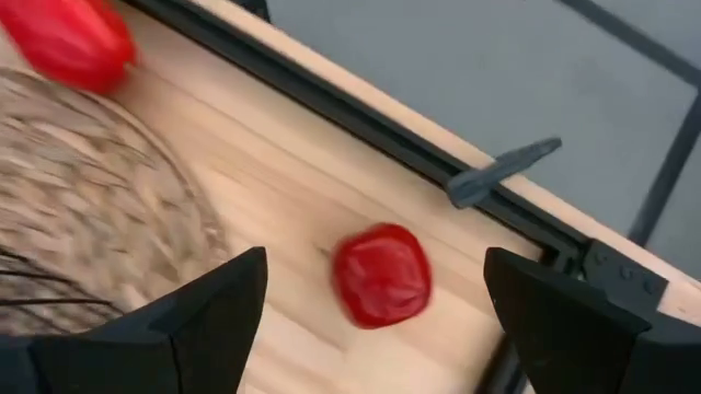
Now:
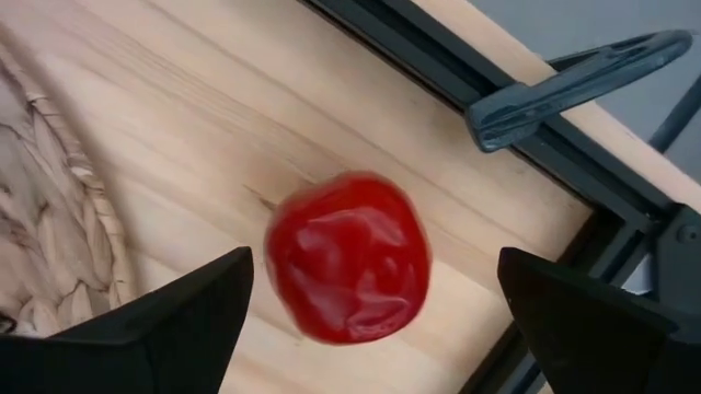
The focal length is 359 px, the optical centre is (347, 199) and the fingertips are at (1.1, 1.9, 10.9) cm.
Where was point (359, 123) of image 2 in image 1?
[380, 197]
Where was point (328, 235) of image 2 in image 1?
[367, 259]
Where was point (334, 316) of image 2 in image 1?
[373, 307]
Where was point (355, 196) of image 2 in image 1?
[384, 231]
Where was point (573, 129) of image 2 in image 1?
[511, 193]
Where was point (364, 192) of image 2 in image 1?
[389, 232]
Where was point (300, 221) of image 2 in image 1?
[350, 251]
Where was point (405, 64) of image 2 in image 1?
[405, 160]
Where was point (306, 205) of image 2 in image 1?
[355, 238]
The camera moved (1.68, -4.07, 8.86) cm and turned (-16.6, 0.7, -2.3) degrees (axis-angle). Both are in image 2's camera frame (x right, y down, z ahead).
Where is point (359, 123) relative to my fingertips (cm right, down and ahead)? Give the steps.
In image 1: (380, 197)
Lens distortion: small
Without the rotation = (380, 197) rotated by (16.6, -0.7, 2.3) degrees = (379, 91)
Parallax in y = 91 - 123 = -32 px
Pixels from centre = 91 - 199 = -108 px
Depth = (focal length * move down - pixels from centre * move ahead) / parallax = (359 * (-4.07) - (-108) * 8.86) / (-32) = (-1461.13 - (-956.88)) / (-32) = -504.25 / (-32) = 15.8 cm
Right of the camera = (x - centre x) * depth / focal length = (359 - 347) * 15.8 / 359 = 0.5 cm
Down from the camera = (y - centre y) * depth / focal length = (123 - 199) * 15.8 / 359 = -3.3 cm
From the fingertips = (right, down, depth) - fingertips = (0.5, -3.3, 15.8) - (1.1, 1.9, 10.9) = (-0.6, -5.2, 4.9) cm
Is that point where the fingertips would close? no
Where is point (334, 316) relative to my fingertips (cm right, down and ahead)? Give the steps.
In image 1: (373, 307)
Lens distortion: small
Without the rotation = (373, 307) rotated by (16.6, -0.7, 2.3) degrees = (365, 201)
Parallax in y = 201 - 316 = -115 px
Pixels from centre = 201 - 199 = 2 px
Depth = (focal length * move down - pixels from centre * move ahead) / parallax = (359 * (-4.07) - 2 * 8.86) / (-115) = (-1461.13 - 17.72) / (-115) = -1478.85 / (-115) = 12.9 cm
Right of the camera = (x - centre x) * depth / focal length = (334 - 347) * 12.9 / 359 = -0.5 cm
Down from the camera = (y - centre y) * depth / focal length = (316 - 199) * 12.9 / 359 = 4.2 cm
From the fingertips = (right, down, depth) - fingertips = (-0.5, 4.2, 12.9) - (1.1, 1.9, 10.9) = (-1.6, 2.3, 2.0) cm
Is that point where the fingertips would close? no
